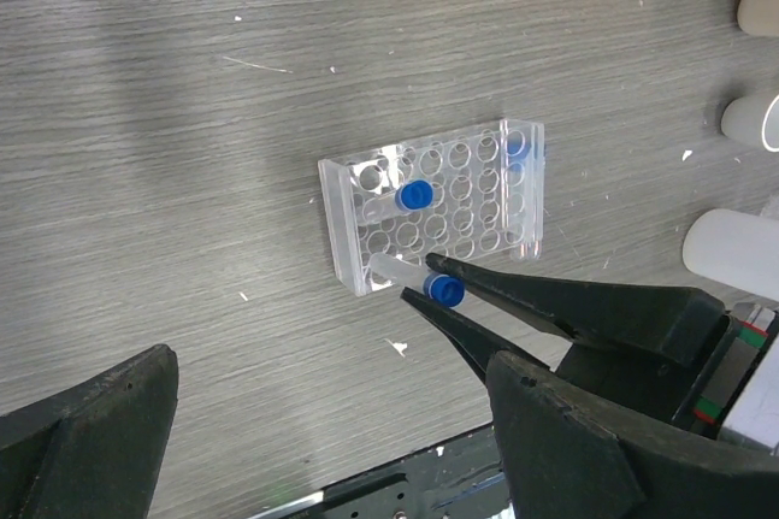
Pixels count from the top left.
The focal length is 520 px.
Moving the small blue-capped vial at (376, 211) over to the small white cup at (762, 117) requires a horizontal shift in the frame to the right.
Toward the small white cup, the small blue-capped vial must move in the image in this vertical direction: up.
